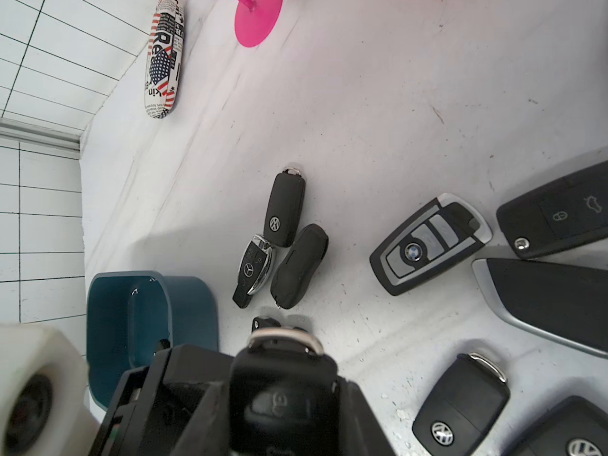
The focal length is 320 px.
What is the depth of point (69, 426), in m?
0.100
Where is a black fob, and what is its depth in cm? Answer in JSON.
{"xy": [294, 273], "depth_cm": 27.7}
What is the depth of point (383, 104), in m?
0.252
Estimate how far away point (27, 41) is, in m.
0.535
